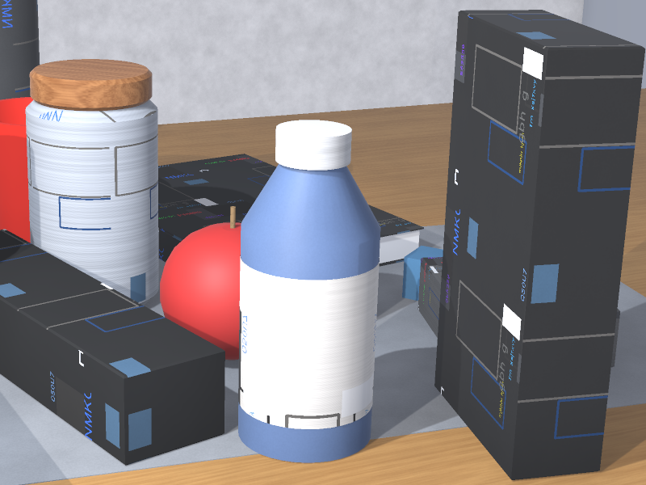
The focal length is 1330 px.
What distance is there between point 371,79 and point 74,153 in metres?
3.782

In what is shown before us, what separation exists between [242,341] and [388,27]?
3895mm

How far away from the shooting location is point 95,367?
1.760 feet

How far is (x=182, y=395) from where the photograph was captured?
541 millimetres

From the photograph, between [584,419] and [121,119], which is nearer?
[584,419]

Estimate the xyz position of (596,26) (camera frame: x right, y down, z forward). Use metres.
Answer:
(0.942, -0.744, 4.587)

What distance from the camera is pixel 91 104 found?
0.646 metres

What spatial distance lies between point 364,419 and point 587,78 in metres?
0.167

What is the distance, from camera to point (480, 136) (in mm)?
544

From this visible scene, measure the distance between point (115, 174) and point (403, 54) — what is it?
150.25 inches

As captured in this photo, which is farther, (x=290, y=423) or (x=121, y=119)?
(x=121, y=119)

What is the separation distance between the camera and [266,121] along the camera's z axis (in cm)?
111.9

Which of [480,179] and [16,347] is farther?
[16,347]

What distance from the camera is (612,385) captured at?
624 mm

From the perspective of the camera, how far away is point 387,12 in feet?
14.238

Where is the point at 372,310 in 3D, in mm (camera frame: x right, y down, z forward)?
(20, 28, 538)

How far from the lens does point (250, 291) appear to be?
530 mm

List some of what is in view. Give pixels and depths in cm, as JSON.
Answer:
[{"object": "jar", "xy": [95, 170], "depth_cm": 65.4}, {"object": "box", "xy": [535, 234], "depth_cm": 49.9}]
